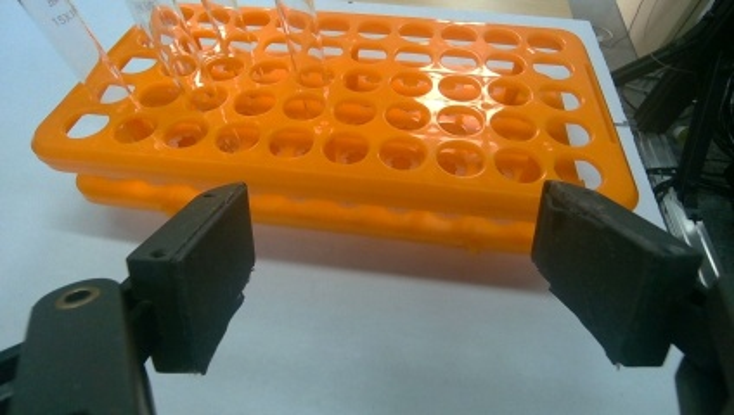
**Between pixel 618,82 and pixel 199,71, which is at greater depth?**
pixel 618,82

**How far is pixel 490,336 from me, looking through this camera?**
15.4 centimeters

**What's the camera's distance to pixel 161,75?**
17.9 centimeters

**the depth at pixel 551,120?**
16.0 centimeters

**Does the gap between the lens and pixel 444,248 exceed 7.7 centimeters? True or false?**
true

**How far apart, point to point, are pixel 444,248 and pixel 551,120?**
7.3 centimeters

